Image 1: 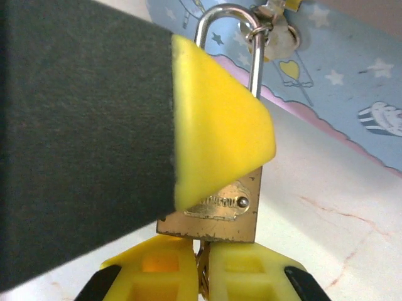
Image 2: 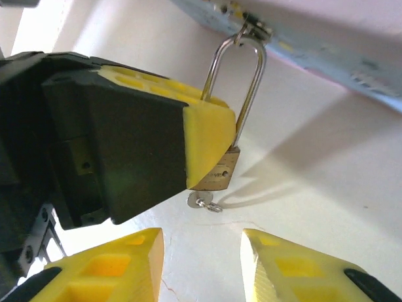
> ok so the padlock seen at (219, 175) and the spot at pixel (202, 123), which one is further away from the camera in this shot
the padlock seen at (219, 175)
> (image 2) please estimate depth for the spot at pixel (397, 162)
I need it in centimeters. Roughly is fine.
10cm
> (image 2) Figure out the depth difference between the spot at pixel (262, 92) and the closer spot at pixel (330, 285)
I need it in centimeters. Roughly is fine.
9cm
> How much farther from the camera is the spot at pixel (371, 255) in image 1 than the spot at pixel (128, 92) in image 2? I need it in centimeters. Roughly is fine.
4cm
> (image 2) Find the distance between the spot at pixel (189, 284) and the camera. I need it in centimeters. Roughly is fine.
16cm
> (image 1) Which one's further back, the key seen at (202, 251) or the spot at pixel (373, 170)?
the spot at pixel (373, 170)
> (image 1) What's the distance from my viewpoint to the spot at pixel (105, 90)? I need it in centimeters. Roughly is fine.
4cm
